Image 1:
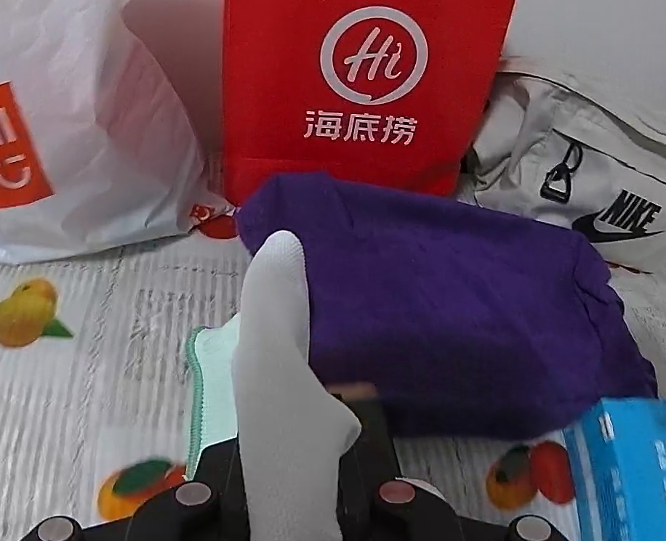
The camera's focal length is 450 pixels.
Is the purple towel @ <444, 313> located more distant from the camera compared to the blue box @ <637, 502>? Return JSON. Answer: {"value": true}
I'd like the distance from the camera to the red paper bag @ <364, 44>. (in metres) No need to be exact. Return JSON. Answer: {"value_m": 0.31}
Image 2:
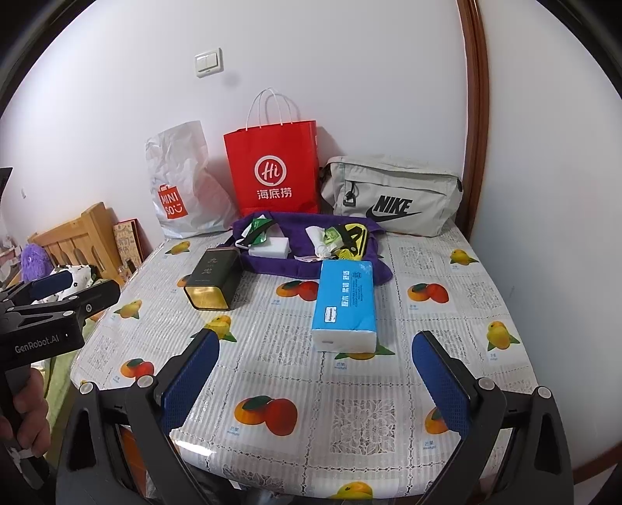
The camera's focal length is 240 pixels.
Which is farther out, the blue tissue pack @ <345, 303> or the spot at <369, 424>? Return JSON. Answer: {"value": "blue tissue pack @ <345, 303>"}
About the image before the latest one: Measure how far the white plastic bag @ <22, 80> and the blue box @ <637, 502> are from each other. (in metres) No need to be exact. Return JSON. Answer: {"value_m": 0.45}
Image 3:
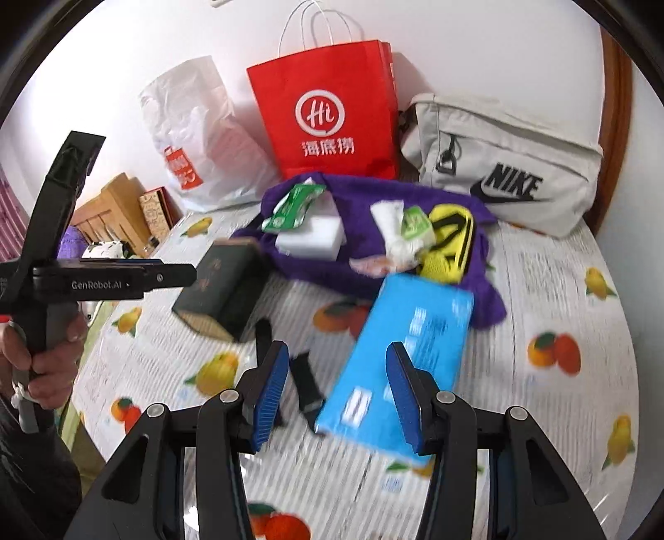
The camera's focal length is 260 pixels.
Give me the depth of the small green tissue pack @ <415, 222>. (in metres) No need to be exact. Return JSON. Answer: {"value_m": 0.30}
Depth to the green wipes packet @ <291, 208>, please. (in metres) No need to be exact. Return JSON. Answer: {"value_m": 0.35}
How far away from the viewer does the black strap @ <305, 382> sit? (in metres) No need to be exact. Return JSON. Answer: {"value_m": 0.25}
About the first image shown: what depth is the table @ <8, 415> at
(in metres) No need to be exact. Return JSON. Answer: {"value_m": 0.23}
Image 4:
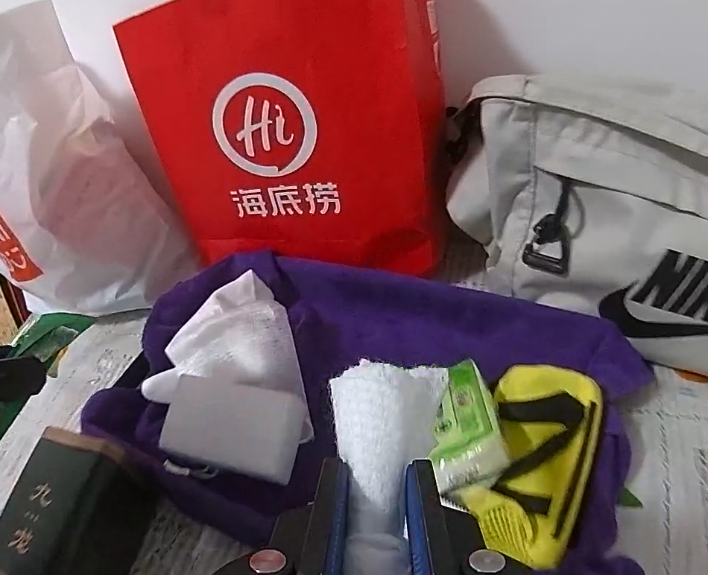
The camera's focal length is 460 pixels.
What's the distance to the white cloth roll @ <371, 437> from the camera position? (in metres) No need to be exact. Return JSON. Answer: {"value_m": 0.11}
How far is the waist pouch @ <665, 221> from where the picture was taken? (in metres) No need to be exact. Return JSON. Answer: {"value_m": 0.24}
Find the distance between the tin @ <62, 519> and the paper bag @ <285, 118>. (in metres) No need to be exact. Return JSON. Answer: {"value_m": 0.30}
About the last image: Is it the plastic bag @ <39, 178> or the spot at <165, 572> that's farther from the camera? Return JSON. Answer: {"value": "plastic bag @ <39, 178>"}
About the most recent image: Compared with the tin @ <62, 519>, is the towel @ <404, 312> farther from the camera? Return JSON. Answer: {"value": true}
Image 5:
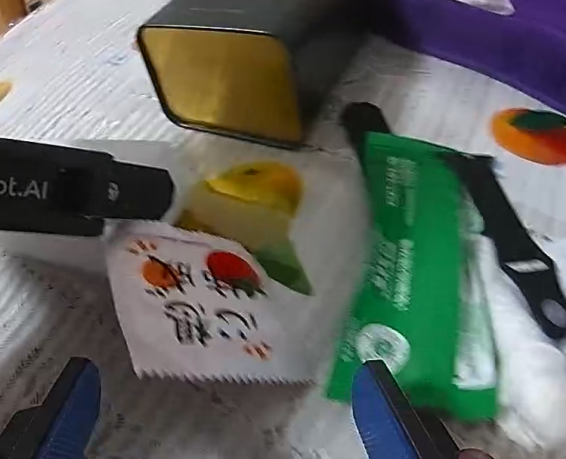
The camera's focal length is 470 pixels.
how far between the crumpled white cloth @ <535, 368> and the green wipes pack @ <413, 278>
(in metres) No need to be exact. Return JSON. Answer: {"value_m": 0.05}
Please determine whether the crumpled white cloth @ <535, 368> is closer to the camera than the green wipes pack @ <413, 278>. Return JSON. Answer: {"value": true}
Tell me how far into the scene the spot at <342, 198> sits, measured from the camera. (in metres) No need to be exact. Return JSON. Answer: {"value_m": 0.20}
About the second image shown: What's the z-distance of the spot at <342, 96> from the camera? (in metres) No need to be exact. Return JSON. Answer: {"value_m": 0.56}
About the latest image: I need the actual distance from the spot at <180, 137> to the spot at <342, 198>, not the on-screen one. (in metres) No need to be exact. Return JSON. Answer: {"value_m": 0.09}
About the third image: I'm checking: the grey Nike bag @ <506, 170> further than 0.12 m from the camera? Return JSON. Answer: {"value": true}
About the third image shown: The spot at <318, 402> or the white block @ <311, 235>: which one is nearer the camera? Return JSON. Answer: {"value": "spot at <318, 402>"}
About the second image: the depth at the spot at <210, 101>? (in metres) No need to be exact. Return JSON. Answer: {"value_m": 0.56}
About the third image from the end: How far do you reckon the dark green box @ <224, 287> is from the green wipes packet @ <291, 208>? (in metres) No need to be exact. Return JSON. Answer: {"value_m": 0.15}
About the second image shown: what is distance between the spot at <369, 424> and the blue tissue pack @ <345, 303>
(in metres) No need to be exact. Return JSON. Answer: {"value_m": 0.17}
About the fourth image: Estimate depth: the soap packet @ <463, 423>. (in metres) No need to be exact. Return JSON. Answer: {"value_m": 0.22}
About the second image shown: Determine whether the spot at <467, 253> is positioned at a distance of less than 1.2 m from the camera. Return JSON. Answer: {"value": true}
